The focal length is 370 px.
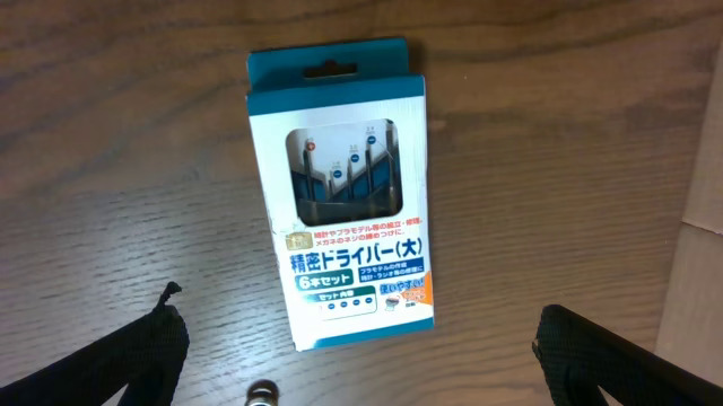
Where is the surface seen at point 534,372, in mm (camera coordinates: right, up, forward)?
(120, -117, 248)

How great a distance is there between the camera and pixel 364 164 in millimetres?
181

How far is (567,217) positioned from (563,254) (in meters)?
0.024

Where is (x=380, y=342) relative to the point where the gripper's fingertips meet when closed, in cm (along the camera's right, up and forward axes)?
(1.3, -5.1, 12.7)

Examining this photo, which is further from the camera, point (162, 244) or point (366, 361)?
point (366, 361)

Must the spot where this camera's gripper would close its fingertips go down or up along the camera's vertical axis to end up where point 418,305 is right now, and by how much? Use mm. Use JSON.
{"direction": "down", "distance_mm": 19}

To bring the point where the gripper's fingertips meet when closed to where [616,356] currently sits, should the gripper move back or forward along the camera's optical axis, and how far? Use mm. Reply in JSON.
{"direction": "back", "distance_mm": 26}

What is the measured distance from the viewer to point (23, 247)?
0.175 m

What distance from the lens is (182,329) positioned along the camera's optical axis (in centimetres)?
9.4

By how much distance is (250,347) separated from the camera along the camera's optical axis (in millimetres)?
210

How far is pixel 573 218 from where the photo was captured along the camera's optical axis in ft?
0.706

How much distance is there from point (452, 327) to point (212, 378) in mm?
146

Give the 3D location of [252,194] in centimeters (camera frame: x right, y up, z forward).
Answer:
(-5.3, 0.3, 18.4)

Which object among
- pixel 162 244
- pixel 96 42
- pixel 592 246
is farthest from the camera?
pixel 592 246

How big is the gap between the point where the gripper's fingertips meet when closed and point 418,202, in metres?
0.090

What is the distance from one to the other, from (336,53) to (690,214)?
0.236 metres

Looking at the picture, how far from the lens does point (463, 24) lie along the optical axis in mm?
174

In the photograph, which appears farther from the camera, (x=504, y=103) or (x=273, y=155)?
(x=504, y=103)

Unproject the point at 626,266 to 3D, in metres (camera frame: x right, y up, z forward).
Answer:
(0.171, -0.042, 0.232)

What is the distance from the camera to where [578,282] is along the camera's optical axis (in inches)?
9.06

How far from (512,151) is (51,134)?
0.223m

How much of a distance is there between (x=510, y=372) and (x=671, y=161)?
0.164 m

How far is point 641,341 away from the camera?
0.831 ft

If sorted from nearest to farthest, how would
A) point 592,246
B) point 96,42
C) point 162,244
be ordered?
point 96,42 → point 162,244 → point 592,246

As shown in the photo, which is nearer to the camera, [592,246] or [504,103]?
[504,103]

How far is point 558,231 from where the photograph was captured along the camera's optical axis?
0.710 feet

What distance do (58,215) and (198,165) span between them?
2.78 inches
